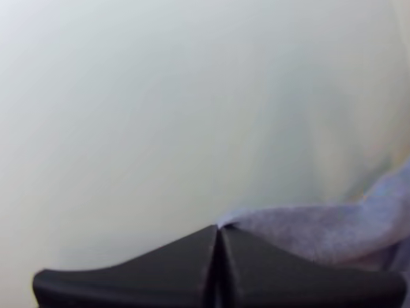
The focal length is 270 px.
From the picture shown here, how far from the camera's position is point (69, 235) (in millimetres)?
464

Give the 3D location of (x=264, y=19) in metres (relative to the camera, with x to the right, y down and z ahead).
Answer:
(0.133, -0.304, 0.555)

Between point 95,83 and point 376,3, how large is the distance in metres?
0.942

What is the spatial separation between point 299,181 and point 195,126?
32.5 cm

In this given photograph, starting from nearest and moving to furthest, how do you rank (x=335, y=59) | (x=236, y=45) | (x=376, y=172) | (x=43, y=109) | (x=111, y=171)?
(x=43, y=109) → (x=111, y=171) → (x=236, y=45) → (x=335, y=59) → (x=376, y=172)

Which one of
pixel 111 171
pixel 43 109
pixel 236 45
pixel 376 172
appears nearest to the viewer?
pixel 43 109

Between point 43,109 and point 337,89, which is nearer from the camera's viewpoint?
point 43,109

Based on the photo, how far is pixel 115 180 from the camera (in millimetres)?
487

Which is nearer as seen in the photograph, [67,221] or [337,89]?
[67,221]

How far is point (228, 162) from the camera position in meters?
0.579

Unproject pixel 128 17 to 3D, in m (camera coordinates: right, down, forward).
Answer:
(-0.143, -0.250, 0.444)

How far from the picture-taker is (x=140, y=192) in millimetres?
510

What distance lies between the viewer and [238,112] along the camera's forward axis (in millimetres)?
567

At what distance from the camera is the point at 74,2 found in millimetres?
398

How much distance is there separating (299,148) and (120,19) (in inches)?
19.89

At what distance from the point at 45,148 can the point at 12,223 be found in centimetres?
16.3

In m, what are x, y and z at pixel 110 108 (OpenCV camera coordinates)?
(-0.169, -0.082, 0.462)

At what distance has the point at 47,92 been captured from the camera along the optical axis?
1.349 ft

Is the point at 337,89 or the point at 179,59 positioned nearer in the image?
the point at 179,59

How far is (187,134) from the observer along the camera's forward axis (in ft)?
1.738

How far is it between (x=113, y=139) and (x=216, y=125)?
0.206 metres

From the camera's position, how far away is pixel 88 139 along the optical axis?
45.5 centimetres

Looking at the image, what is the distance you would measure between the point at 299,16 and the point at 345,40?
0.625 feet
